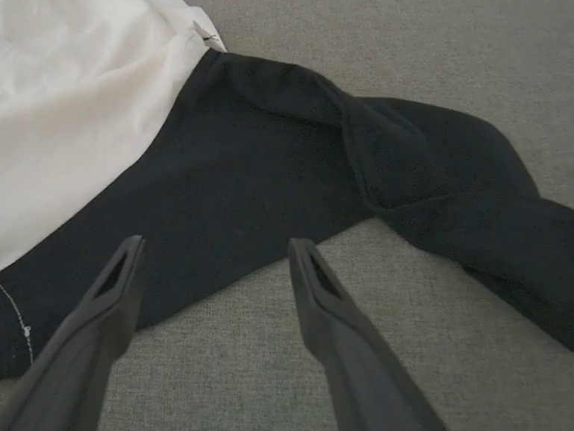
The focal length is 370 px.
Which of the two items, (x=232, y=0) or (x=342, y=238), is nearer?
(x=342, y=238)

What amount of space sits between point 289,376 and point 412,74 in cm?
21.8

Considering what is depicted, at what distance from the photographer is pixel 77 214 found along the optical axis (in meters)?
0.184

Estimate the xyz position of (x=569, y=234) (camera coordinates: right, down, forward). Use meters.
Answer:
(0.133, 0.009, 0.200)

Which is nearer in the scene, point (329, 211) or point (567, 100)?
point (329, 211)

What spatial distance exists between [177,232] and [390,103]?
151 millimetres

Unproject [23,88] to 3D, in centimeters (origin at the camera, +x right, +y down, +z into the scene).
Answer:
(-18.2, -8.8, 22.5)

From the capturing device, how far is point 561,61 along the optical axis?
12.14 inches

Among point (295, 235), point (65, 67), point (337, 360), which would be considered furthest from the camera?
point (65, 67)

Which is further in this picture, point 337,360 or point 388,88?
point 388,88

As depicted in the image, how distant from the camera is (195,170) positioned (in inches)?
8.05

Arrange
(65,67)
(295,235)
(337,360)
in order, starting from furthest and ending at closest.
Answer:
(65,67), (295,235), (337,360)

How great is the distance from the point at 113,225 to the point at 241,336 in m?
0.087

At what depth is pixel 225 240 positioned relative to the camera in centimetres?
19.1

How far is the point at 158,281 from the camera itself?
0.582 ft

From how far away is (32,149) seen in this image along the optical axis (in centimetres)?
19.5

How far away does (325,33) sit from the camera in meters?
0.293

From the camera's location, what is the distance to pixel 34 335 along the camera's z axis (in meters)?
0.155

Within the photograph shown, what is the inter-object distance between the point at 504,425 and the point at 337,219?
0.362ft

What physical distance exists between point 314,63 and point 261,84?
0.065 meters

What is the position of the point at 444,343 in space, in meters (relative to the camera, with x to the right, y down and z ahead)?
(0.069, 0.057, 0.182)

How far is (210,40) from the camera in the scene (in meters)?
0.250

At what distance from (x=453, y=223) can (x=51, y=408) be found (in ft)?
0.611
